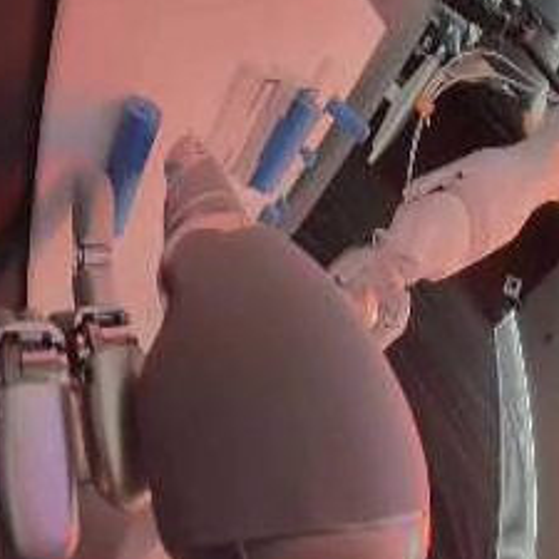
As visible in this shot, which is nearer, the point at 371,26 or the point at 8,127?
the point at 8,127

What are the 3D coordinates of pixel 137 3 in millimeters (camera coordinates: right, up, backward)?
(-40, 73, -87)

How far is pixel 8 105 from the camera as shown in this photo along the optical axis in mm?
69

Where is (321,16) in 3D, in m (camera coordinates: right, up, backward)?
(0.038, 0.140, -0.208)

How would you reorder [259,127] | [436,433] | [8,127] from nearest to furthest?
[8,127] → [259,127] → [436,433]

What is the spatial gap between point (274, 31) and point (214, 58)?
0.159ft

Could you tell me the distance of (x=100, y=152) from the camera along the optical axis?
11.4 centimetres

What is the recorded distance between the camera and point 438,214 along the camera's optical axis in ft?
1.53

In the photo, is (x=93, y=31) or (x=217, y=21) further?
(x=217, y=21)

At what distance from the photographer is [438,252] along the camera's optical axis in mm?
461

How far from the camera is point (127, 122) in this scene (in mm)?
107

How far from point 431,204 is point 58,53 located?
1.616 feet

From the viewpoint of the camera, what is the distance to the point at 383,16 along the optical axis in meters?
0.34

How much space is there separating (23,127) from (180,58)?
0.224 feet

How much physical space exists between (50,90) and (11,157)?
0.02 m

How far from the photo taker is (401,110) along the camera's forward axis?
63.43 inches

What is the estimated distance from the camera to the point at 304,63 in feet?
0.76

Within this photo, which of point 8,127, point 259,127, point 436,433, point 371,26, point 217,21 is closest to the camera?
point 8,127

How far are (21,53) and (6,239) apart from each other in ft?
0.20

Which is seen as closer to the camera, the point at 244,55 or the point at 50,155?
the point at 50,155

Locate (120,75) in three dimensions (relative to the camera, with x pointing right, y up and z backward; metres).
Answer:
(-0.052, 0.059, -0.100)

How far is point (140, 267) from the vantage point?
0.21m

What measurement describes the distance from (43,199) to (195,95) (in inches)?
3.19
